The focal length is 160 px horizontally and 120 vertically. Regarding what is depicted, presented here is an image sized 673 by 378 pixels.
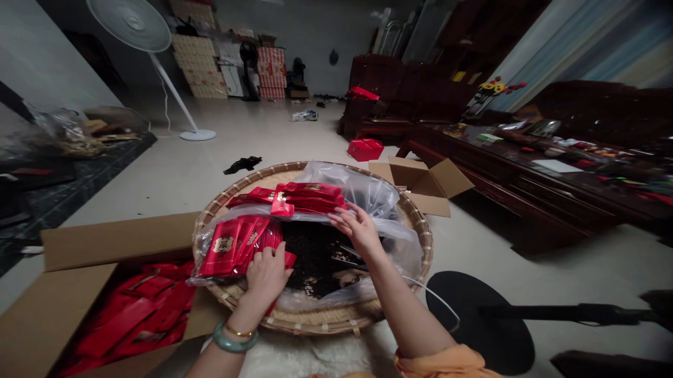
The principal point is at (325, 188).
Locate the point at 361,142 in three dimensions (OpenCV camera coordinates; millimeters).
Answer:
(385, -641, 1734)

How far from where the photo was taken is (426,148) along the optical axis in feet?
4.35

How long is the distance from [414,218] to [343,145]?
1.76 m

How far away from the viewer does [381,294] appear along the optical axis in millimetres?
282

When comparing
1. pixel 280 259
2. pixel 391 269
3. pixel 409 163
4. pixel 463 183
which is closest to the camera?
pixel 391 269

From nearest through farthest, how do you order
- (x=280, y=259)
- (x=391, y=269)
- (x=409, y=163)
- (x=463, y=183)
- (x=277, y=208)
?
(x=391, y=269), (x=280, y=259), (x=277, y=208), (x=463, y=183), (x=409, y=163)

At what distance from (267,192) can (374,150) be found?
5.087 ft

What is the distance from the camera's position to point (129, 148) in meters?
1.37

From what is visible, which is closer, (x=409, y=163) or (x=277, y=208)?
(x=277, y=208)

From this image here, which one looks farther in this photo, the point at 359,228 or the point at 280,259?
the point at 280,259

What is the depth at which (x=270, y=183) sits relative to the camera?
0.68 metres

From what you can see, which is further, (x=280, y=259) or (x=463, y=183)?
(x=463, y=183)

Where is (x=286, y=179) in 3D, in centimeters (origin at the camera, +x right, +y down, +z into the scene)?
(-16.8, -5.3, 71.0)

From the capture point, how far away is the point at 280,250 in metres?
0.38

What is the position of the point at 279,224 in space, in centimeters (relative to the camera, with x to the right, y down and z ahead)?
(-13.0, 13.7, 47.5)

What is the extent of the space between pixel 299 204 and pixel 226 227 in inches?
7.65

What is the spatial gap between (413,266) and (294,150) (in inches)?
74.70

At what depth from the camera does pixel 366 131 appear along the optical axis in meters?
1.81

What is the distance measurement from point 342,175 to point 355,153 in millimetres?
1438

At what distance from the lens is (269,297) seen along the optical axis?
0.933 feet

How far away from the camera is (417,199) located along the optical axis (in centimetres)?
84.9

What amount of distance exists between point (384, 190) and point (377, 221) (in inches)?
6.67

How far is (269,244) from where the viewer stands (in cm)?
42.1
